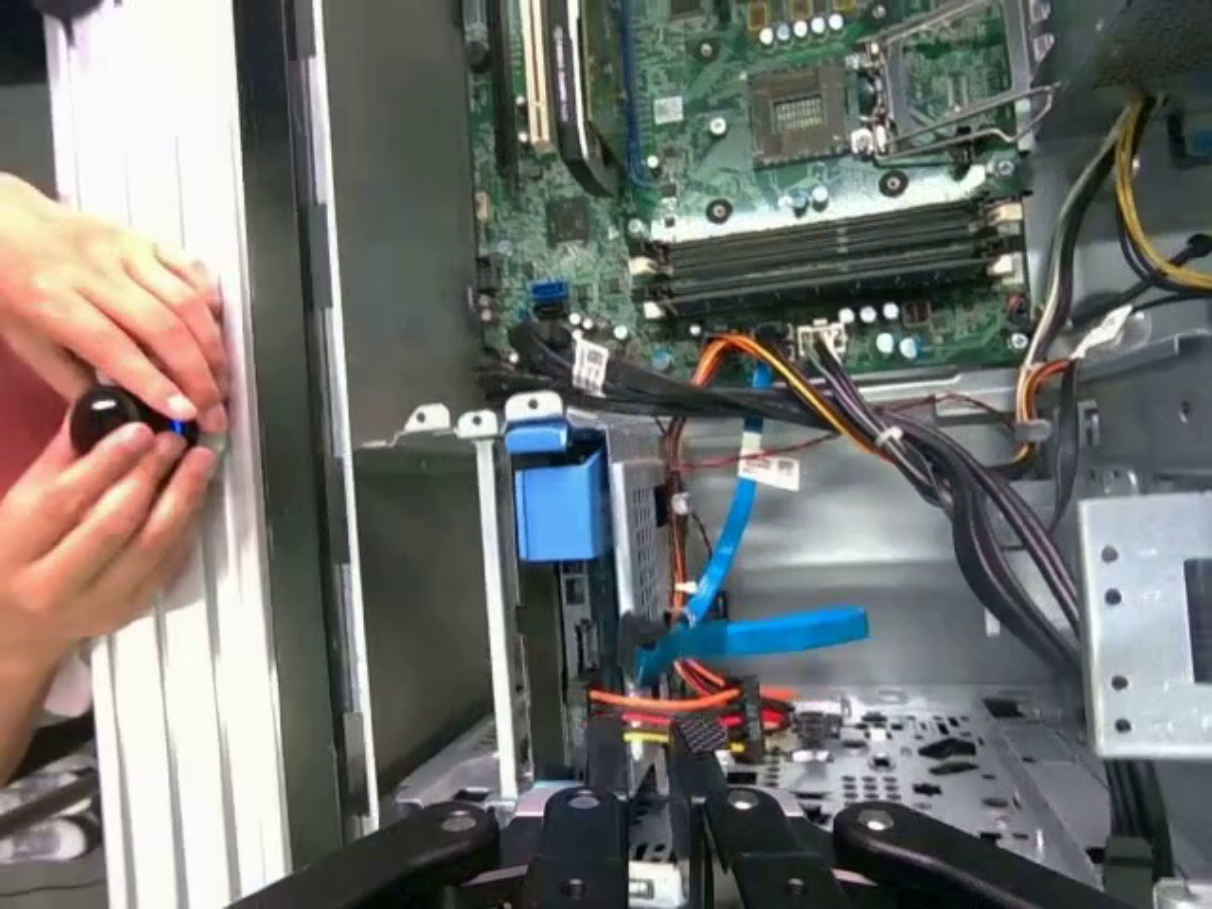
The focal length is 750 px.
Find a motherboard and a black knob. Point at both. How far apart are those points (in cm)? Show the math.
Motherboard: at (701, 169), depth ≈ 34.5 cm
Black knob: at (103, 408), depth ≈ 39.4 cm
Offset in the image plane ≈ 32.8 cm
Depth offset = 39.4 − 34.5 = 4.9 cm
Distance = √(offset in the image plane² + depth offset²) = √(32.8² + 4.9²) = 33.2 cm
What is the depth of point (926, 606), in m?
0.34
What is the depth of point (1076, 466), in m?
0.24
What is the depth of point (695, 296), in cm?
33.0
